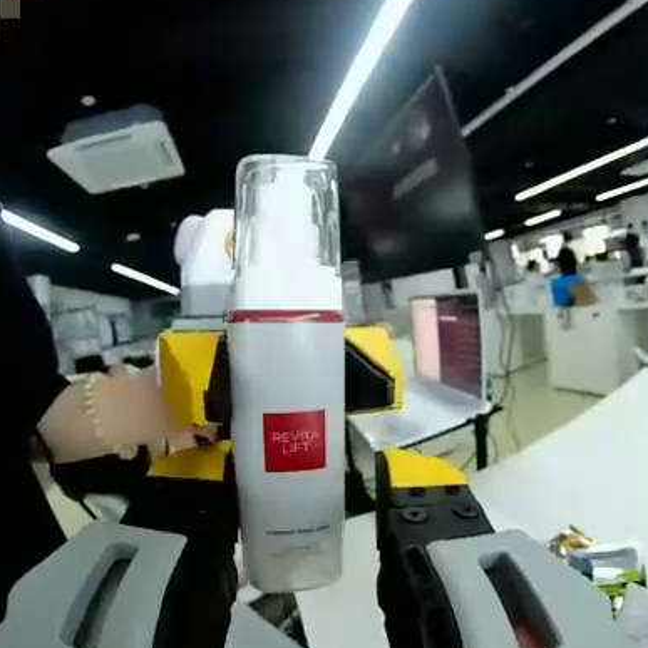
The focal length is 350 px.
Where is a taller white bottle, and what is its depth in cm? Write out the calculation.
Location: (283, 318)
Edge pixels: (231, 374), (344, 374)
Apparent size = 344 - 231 = 113 px
Real size: about 2.8 cm
Depth = focal length * real size / apparent size = 350 * 2.8 / 113 = 8.7 cm
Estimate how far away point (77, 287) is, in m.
4.937
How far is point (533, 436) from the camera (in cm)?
190.2
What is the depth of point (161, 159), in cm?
256.1
